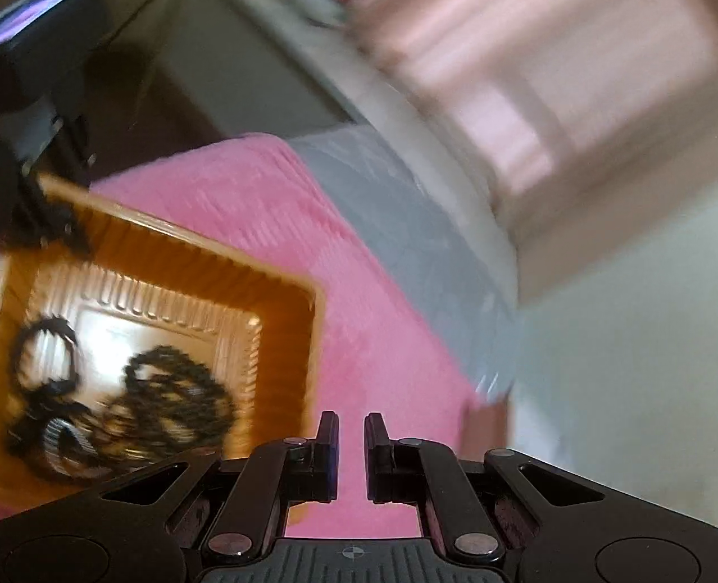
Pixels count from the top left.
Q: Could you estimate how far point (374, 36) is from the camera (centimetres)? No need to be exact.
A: ~162 centimetres.
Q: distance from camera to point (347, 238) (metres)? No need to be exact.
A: ~0.61 metres.
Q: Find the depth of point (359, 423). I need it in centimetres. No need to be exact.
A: ~43 centimetres.
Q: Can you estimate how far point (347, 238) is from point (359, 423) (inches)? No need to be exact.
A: ~11 inches.
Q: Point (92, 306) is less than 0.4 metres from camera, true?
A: Yes.
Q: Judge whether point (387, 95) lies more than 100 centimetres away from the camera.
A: Yes.
